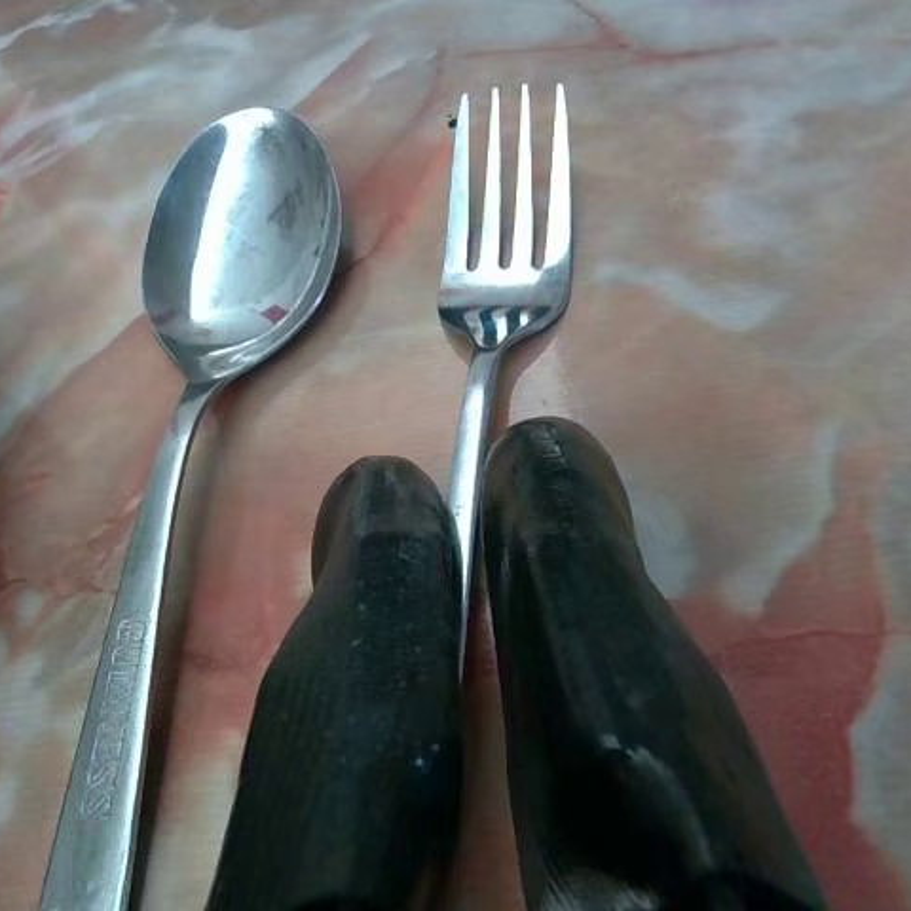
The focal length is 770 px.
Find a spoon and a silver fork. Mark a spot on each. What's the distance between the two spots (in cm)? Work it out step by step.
Spoon: at (247, 219), depth ≈ 14.3 cm
Silver fork: at (496, 304), depth ≈ 13.7 cm
Difference in the image plane ≈ 4.9 cm
Depth difference = 14.3 − 13.7 = 0.6 cm
Straight-line distance = √(difference in the image plane² + depth difference²) = √(4.9² + 0.6²) = 4.9 cm
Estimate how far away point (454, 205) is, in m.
0.15
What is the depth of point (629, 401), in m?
0.12
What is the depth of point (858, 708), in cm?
9.2
